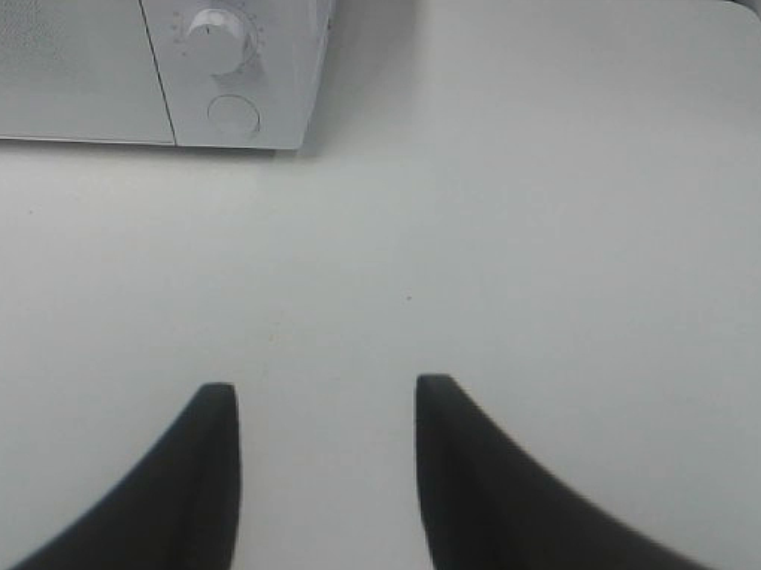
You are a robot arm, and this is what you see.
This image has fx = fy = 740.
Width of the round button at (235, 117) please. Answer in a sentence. A gripper closing on the round button at (235, 117) needs an opening of about 0.036m.
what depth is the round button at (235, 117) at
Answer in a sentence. The camera sees the round button at (235, 117) at a depth of 0.510m.
